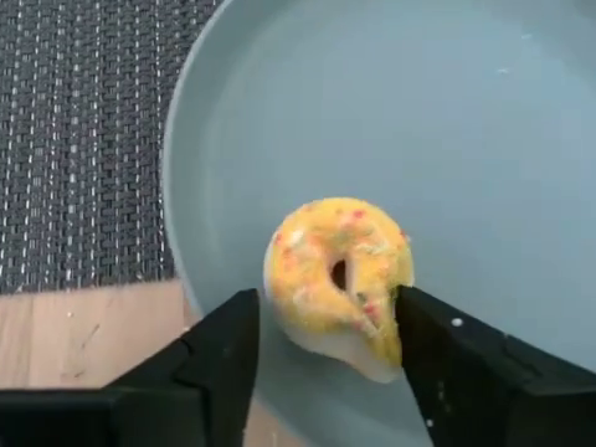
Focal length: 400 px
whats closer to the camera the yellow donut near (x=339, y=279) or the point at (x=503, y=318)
yellow donut near (x=339, y=279)

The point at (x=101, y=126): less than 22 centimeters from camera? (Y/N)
Y

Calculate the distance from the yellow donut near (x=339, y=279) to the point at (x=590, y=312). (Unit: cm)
8.8

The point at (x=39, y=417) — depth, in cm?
3.4

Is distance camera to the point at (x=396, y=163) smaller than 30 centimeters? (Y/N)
Y

